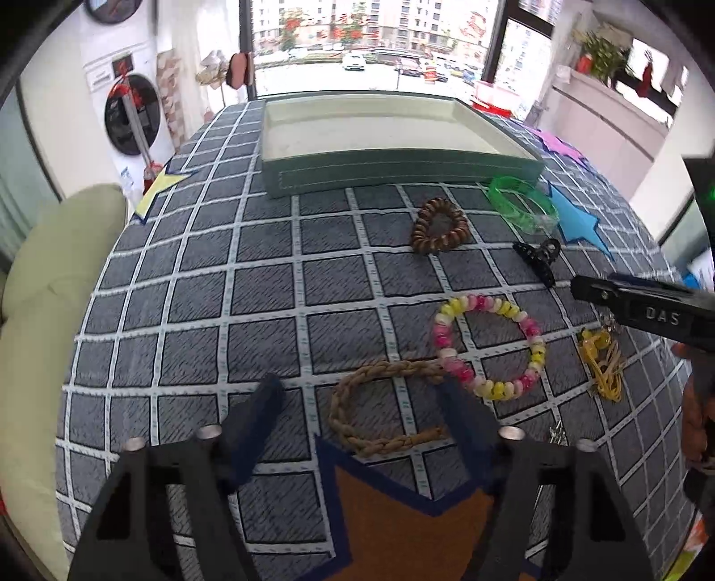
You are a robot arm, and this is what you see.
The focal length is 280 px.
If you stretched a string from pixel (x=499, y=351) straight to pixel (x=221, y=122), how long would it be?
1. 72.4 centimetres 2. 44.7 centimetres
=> 2
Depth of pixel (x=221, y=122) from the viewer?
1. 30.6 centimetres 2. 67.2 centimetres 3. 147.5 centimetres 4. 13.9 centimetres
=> 1
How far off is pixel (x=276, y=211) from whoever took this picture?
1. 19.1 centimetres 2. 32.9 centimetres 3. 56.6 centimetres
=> 1
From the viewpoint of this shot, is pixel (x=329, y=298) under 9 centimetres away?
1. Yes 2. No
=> 2
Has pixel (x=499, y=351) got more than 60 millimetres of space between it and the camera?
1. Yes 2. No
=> 1
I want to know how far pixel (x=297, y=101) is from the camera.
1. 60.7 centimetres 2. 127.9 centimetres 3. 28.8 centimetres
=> 3
